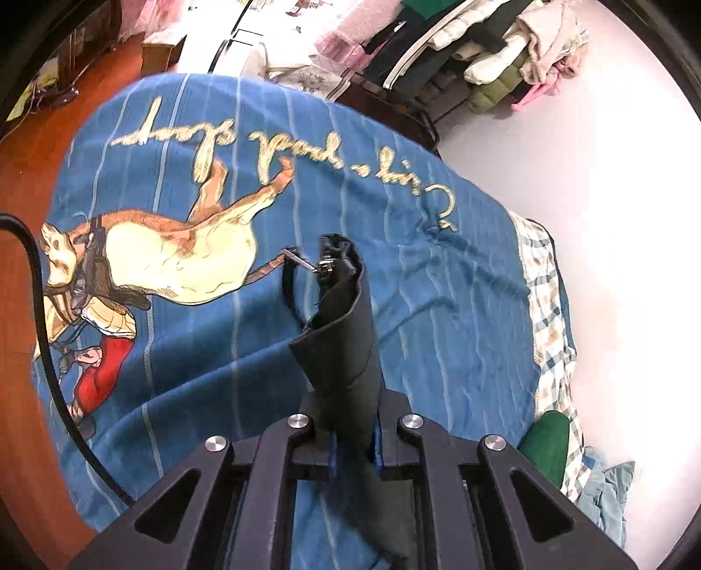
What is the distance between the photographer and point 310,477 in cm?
6.3

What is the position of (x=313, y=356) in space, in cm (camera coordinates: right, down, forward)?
(-1.0, 1.5, 6.4)

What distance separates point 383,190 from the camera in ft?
1.117

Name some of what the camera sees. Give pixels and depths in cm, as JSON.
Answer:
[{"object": "blue blanket", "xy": [438, 333], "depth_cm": 36.5}]

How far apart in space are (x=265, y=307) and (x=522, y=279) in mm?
705

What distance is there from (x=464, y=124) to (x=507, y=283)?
1.300m

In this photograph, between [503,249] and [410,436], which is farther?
[503,249]

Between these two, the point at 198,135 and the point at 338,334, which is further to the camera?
the point at 198,135

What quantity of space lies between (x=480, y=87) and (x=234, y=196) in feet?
4.264

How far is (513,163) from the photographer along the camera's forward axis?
1.137 metres

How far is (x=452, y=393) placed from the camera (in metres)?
0.359

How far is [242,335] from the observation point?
0.193 metres

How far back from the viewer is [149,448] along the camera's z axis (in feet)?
0.412

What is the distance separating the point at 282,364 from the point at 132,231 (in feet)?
0.530

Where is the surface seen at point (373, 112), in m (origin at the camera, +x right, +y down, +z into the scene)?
(0.101, -1.011, 1.256)

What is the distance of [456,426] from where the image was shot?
343mm

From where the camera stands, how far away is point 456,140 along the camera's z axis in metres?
1.385

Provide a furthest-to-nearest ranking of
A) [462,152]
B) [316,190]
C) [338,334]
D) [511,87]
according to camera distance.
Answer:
[462,152]
[511,87]
[316,190]
[338,334]
